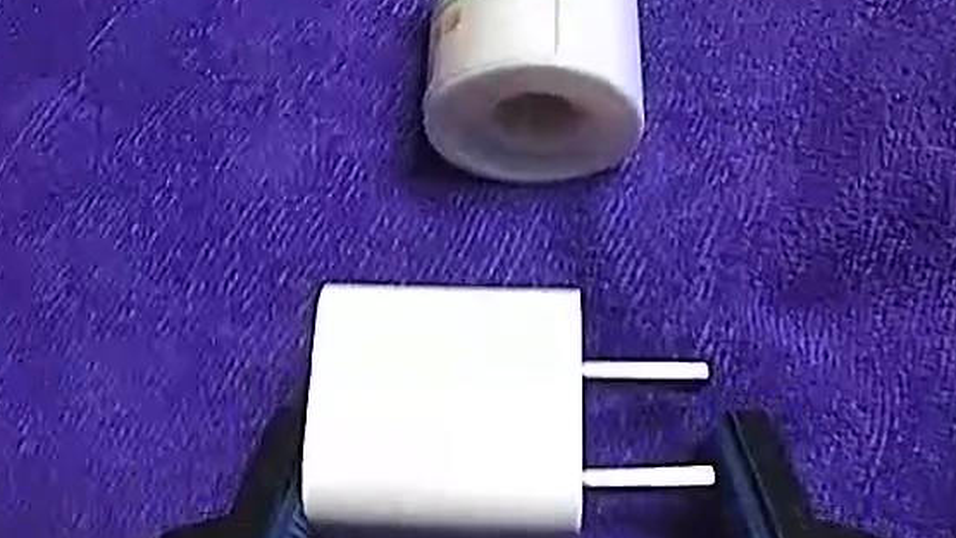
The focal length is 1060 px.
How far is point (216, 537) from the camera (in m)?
0.090
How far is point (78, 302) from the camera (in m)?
0.138
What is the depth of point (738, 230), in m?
0.139
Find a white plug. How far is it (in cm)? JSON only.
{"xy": [446, 400], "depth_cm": 10.5}
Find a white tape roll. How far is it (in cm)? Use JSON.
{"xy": [533, 90], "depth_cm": 12.9}
